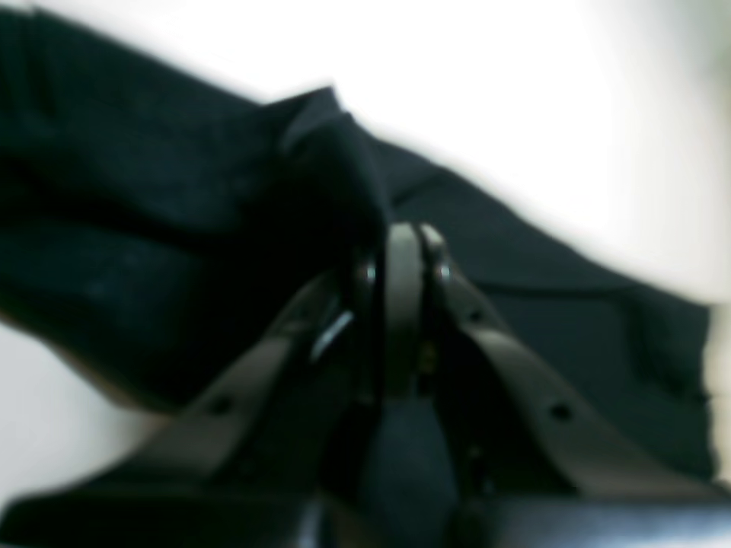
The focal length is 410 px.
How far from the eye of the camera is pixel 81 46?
160mm

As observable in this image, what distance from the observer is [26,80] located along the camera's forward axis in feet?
0.49

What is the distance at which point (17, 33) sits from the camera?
0.15 m

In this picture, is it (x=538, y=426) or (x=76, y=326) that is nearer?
(x=538, y=426)

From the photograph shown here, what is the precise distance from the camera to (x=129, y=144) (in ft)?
0.52

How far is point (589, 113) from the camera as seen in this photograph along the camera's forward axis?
35.0 centimetres

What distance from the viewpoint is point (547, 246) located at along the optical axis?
283mm

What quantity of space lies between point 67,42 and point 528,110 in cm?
27.5

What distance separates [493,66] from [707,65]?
0.47 meters

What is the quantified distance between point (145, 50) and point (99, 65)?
1.9 centimetres

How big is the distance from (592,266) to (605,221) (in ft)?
0.17

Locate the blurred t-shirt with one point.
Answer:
[123,221]

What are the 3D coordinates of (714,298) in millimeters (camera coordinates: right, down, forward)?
(397, 28, 444)

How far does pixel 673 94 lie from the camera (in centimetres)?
46.0

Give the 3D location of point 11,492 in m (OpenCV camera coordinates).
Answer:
(-0.110, 0.068, 0.132)

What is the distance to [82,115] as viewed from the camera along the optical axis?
157 mm

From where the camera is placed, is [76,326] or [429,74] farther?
[429,74]

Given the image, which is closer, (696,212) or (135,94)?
(135,94)
